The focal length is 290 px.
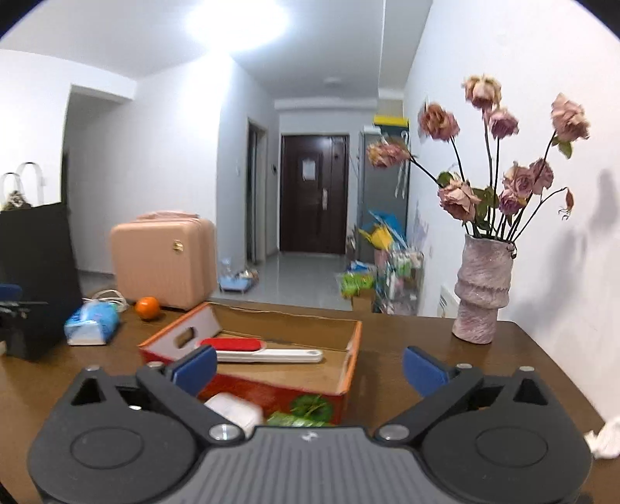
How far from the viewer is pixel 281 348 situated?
1.796 feet

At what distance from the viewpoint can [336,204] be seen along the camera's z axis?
4.668 metres

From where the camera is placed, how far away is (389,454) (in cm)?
4.8

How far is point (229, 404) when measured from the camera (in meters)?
0.279

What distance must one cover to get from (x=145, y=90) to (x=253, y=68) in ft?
4.490

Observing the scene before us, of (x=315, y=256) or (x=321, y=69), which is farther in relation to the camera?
(x=315, y=256)

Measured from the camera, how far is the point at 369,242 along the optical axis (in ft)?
10.034

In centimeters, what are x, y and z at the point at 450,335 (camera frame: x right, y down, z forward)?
(32.4, 12.9, 60.8)

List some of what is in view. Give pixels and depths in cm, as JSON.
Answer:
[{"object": "white case", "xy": [235, 413], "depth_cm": 26.8}]

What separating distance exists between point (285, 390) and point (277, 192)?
471.5cm

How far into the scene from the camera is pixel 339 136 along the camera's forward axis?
4.346 m

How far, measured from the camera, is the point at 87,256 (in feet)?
10.567

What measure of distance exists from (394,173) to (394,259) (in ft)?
4.186

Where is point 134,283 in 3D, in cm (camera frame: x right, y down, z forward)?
(-48.8, 0.9, 68.6)

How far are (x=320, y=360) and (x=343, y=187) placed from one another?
14.525 feet

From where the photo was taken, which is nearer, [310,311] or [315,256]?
[310,311]

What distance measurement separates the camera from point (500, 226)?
1.570 ft

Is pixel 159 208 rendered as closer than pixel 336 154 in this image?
Yes
